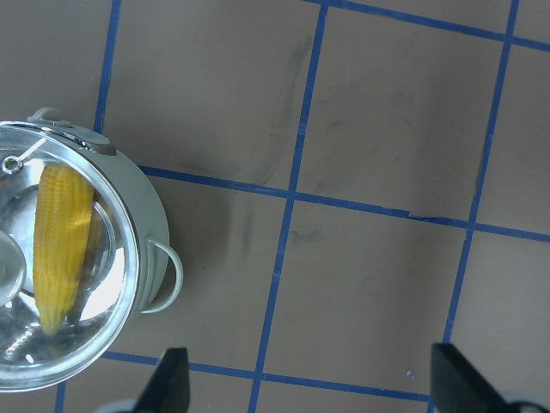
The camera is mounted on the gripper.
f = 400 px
Camera view: the lid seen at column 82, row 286 left or right of the gripper?
Answer: left
Camera view: the corn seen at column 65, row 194 left or right of the gripper?
Answer: left
Camera view: the pot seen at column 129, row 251 left or right of the gripper?
Answer: left
In the direction the fingers point, how far is the lid ahead of the jaws? Give it in centimetres. Round it.
Answer: 25 cm
What's the approach distance from the fingertips to the pot? Give it in centimetres. Round it.
Answer: 21 cm
Camera frame question: should the TCP go up or down to point at the corn?
Answer: up
